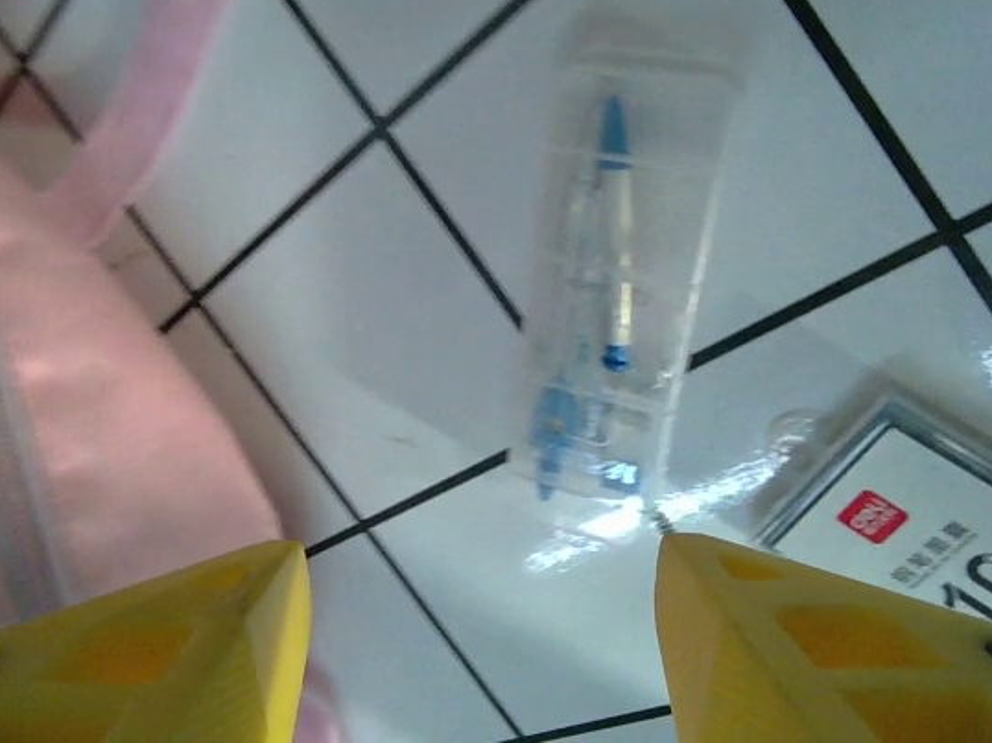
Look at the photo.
Question: I'm trying to aim at the strap seen at (177, 35) — tell me the sideways and up/down shift. In cm, please.
Answer: left by 8.9 and up by 4.8

Question: From the tips of the fingers, how far forward along the approach axis is the strap seen at (177, 35)? In cm, please.
Answer: 16.5

Question: What is the depth gap between the gripper fingertips and the box seen at (924, 552), along the approach direction only? In cm, please.
Answer: 6.1

Question: The box seen at (924, 552) - right of the hand or not?
Answer: yes

